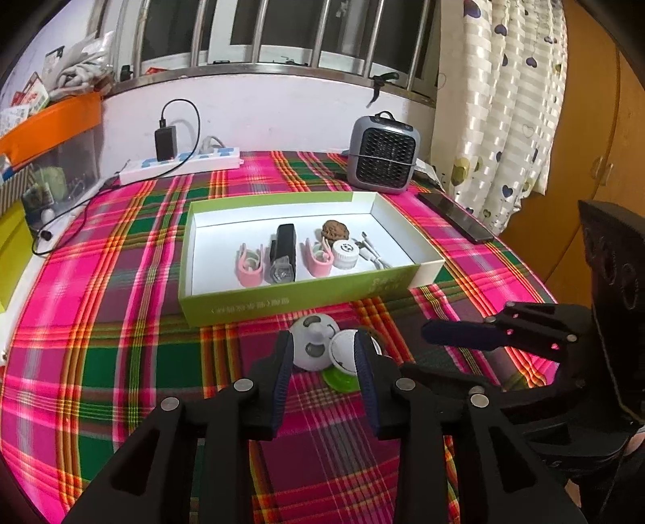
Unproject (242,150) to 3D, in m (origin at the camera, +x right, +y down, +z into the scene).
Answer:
(-0.191, -0.294, 0.517)

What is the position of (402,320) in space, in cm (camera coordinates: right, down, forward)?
(7.3, 4.2, 21.4)

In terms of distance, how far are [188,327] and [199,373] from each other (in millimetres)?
42

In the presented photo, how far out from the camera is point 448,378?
0.352ft

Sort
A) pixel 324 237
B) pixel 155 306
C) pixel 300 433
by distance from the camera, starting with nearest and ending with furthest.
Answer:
pixel 300 433, pixel 155 306, pixel 324 237

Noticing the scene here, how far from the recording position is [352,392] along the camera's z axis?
0.158 meters

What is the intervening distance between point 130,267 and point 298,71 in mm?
526

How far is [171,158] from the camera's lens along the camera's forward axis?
0.384m

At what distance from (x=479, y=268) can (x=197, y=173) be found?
500 mm

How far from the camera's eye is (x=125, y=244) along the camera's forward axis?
0.229 meters

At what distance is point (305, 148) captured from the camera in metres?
0.567

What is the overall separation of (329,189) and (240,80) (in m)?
0.342

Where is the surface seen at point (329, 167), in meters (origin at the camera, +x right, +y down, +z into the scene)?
(0.015, -0.227, 0.498)

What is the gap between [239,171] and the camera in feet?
1.354

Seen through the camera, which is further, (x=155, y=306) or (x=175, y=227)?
(x=175, y=227)

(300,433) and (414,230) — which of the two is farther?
(414,230)

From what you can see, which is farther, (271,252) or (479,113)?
(479,113)

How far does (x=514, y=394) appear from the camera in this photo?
77mm

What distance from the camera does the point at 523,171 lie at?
0.648 metres

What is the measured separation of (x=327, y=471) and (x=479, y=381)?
0.332 ft

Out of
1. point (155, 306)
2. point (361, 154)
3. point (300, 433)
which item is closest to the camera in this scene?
point (300, 433)

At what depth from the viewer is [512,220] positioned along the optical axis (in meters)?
0.835

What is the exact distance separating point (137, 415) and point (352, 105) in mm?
691
